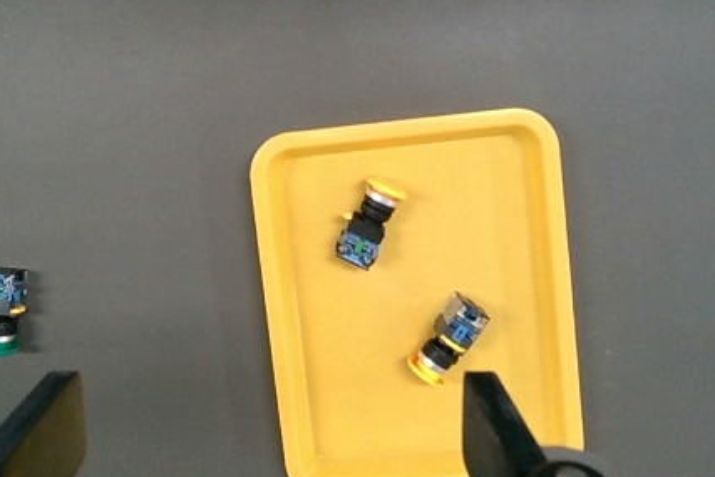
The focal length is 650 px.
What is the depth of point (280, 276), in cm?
57.3
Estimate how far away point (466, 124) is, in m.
0.543
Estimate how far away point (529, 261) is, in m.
0.578
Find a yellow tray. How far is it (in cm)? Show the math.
Pixel: (478, 230)
Edge pixels: (268, 322), (569, 290)
Span in the image = √((569 - 268)² + (322 - 290)²) = 303 px
Actual span ≈ 26.6 cm
Depth = focal length · actual span / span in the image = 650 · 26.6 / 303 = 57.1 cm
